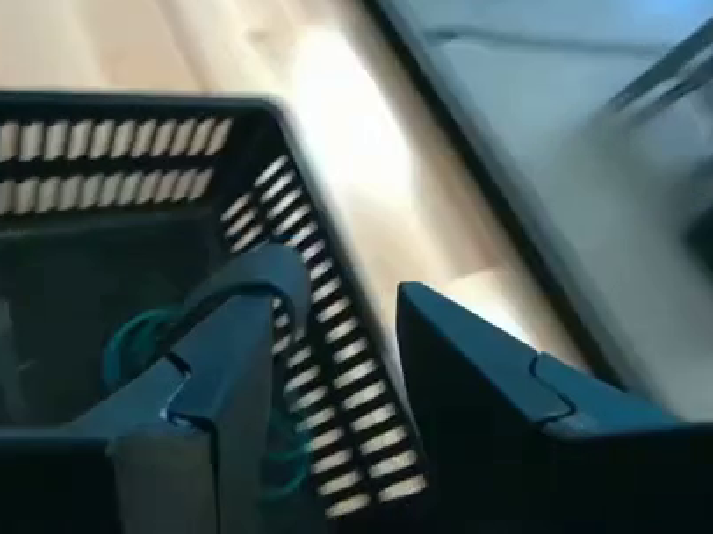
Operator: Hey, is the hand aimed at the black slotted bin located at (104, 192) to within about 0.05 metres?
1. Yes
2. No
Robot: 2
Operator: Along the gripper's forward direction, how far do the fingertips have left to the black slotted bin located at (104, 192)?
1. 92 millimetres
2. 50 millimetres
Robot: 1
